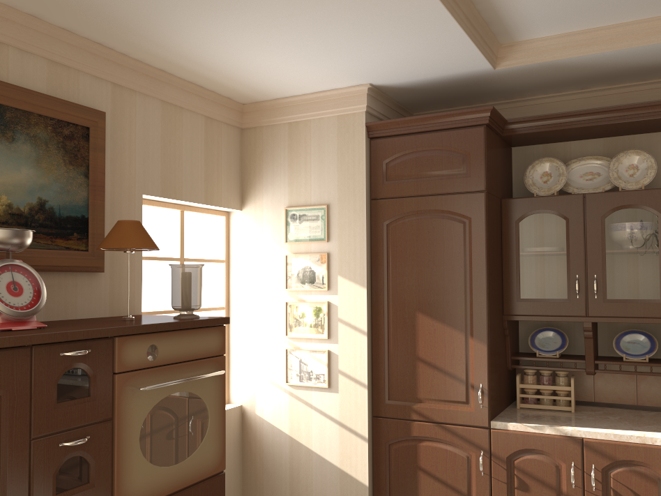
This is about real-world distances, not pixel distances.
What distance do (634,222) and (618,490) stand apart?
3.96 feet

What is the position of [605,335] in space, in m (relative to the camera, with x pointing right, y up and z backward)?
(1.43, -0.46, -3.20)

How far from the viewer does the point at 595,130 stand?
3075 millimetres

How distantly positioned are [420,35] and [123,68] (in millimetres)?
1315

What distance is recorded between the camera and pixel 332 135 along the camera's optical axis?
3.29 meters

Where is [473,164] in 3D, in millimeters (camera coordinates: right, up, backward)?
(684, 401, -2960)

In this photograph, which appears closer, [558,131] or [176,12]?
[176,12]

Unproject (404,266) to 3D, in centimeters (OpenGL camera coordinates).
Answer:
(37, -9, -311)

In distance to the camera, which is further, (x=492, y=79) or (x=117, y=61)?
(x=492, y=79)

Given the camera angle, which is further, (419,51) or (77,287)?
(419,51)

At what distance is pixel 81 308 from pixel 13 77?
36.5 inches

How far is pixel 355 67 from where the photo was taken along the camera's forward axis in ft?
9.58

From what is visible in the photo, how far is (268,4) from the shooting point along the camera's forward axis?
2.26 metres

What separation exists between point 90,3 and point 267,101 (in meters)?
1.30

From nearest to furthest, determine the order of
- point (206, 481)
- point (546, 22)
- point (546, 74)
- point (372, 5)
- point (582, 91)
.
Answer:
point (372, 5), point (206, 481), point (546, 22), point (546, 74), point (582, 91)

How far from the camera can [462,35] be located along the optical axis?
255cm

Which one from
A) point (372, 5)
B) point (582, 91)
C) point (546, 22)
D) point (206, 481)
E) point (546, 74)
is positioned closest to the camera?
point (372, 5)

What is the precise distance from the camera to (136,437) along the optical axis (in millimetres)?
2149

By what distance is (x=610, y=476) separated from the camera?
2620 millimetres

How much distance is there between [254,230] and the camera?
11.5 feet

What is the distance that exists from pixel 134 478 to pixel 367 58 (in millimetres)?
1972

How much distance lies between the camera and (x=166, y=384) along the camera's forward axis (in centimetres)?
222

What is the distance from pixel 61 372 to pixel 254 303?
1.63m
